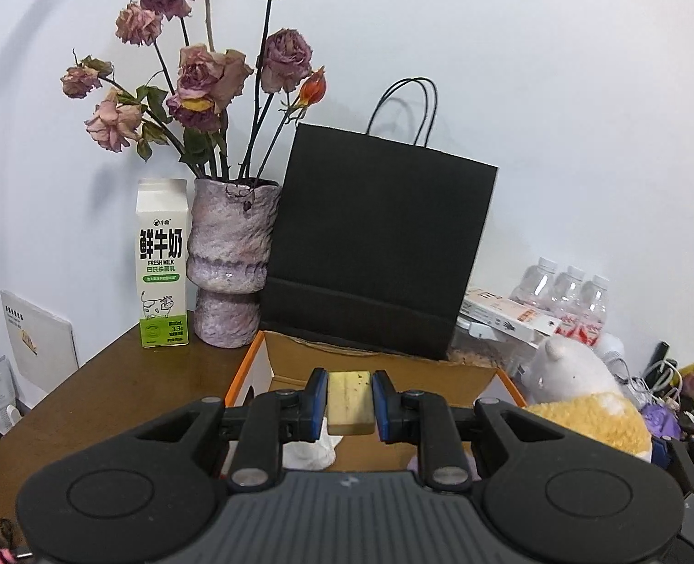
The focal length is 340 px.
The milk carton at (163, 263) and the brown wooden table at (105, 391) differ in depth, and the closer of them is the brown wooden table.
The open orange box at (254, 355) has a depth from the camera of 37 centimetres.
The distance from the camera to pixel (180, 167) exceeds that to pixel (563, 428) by 45 centimetres.
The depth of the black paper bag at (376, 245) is 42 centimetres.
